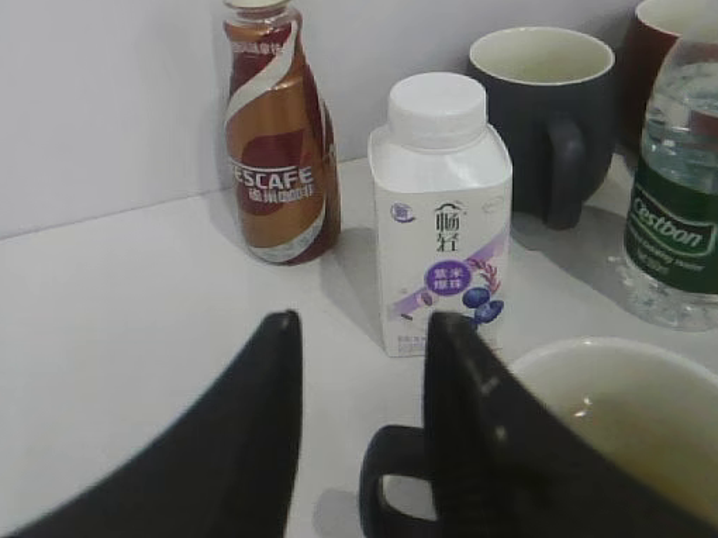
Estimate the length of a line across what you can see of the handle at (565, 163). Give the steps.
Actual size ≈ 5.7 cm
Opposite edges: (564, 229), (566, 116)
Size in pixels = √((566 − 564)² + (229 − 116)²) = 113 px
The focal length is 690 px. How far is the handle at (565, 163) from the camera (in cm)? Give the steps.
Depth = focal length × actual size ÷ size in pixels = 690 × 5.7 ÷ 113 = 34.8 cm
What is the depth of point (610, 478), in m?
0.07
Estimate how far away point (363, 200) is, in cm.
42.3
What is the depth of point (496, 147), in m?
0.28
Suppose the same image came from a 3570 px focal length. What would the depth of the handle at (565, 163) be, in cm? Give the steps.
Depth = focal length × actual size ÷ size in pixels = 3570 × 5.7 ÷ 113 = 180.1 cm
